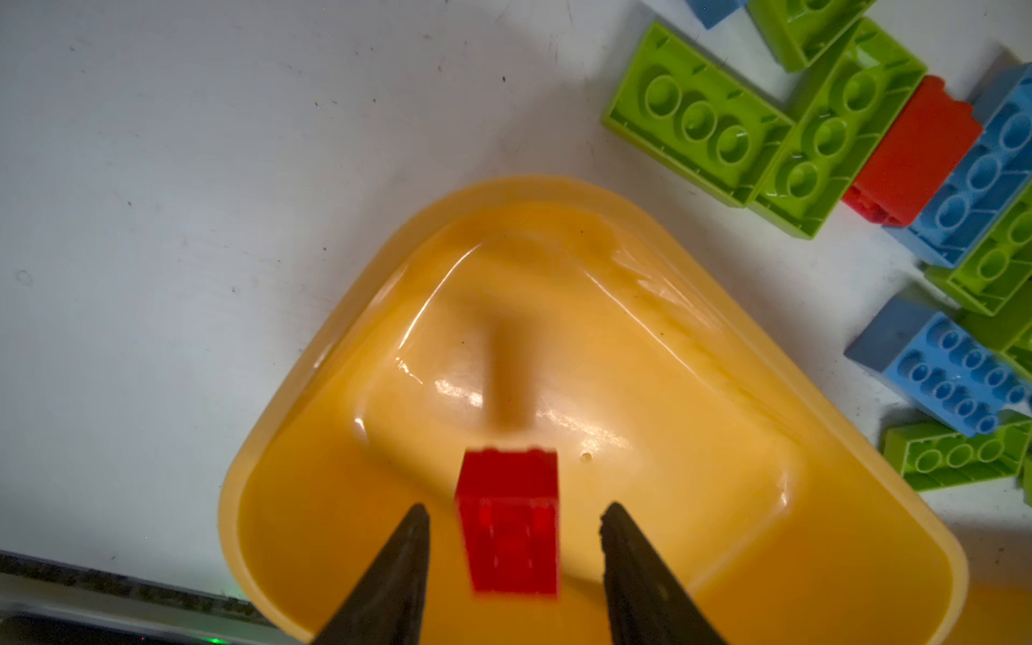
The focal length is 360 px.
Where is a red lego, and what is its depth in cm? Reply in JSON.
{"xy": [507, 491], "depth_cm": 11.3}
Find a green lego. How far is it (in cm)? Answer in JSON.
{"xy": [686, 113], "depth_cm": 13.1}
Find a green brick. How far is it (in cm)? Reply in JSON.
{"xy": [937, 458], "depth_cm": 18.0}
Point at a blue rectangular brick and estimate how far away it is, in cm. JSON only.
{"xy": [915, 348], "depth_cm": 15.3}
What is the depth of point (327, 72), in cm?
13.0
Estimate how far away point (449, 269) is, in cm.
14.7
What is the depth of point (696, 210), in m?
0.152
